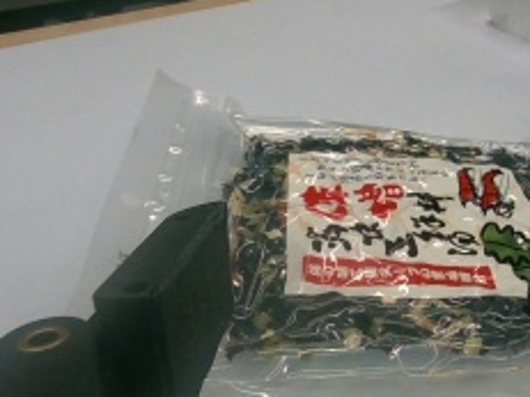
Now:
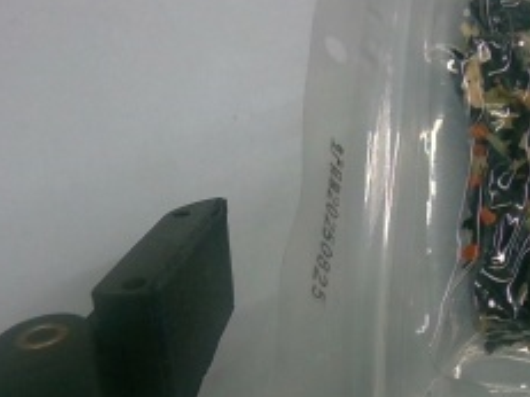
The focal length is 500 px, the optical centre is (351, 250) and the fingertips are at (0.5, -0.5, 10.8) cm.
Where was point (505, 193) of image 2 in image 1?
[248, 263]
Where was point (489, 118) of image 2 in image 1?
[244, 220]
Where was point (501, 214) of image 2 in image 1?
[244, 276]
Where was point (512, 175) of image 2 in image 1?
[254, 251]
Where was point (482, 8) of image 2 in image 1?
[249, 154]
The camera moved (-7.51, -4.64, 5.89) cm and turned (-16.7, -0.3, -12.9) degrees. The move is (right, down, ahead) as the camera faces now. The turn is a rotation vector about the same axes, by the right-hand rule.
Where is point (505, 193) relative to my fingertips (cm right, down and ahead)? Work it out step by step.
Match in image 1: (248, 263)
Lens distortion: small
Corrected for the turn = (248, 263) rotated by (16.7, 0.3, 12.9) degrees = (263, 91)
Parallax in x = 263 − 505 = -242 px
Pixels from centre = 263 − 351 = -88 px
Depth = (focal length × move right − pixels from centre × move ahead) / parallax = (500 × (-7.51) − (-88) × 5.89) / (-242) = (-3755 − (-518.32)) / (-242) = -3236.68 / (-242) = 13.4 cm
Right of the camera = (x − centre x) × depth / focal length = (505 − 351) × 13.4 / 500 = 4.1 cm
Down from the camera = (y − centre y) × depth / focal length = (193 − 250) × 13.4 / 500 = -1.5 cm
From the fingertips = (right, down, depth) − fingertips = (4.1, -1.5, 13.4) − (0.5, -0.5, 10.8) = (3.6, -1.0, 2.6) cm
Would closing now pinch that exact spot? no
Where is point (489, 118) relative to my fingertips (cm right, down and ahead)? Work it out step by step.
Match in image 1: (244, 220)
Lens distortion: small
Corrected for the turn = (244, 220) rotated by (16.7, 0.3, 12.9) degrees = (267, 43)
Parallax in x = 267 − 489 = -222 px
Pixels from centre = 267 − 351 = -84 px
Depth = (focal length × move right − pixels from centre × move ahead) / parallax = (500 × (-7.51) − (-84) × 5.89) / (-222) = (-3755 − (-494.76)) / (-222) = -3260.24 / (-222) = 14.7 cm
Right of the camera = (x − centre x) × depth / focal length = (489 − 351) × 14.7 / 500 = 4.1 cm
Down from the camera = (y − centre y) × depth / focal length = (118 − 250) × 14.7 / 500 = -3.9 cm
From the fingertips = (right, down, depth) − fingertips = (4.1, -3.9, 14.7) − (0.5, -0.5, 10.8) = (3.6, -3.4, 3.9) cm
Would closing now pinch that exact spot? no
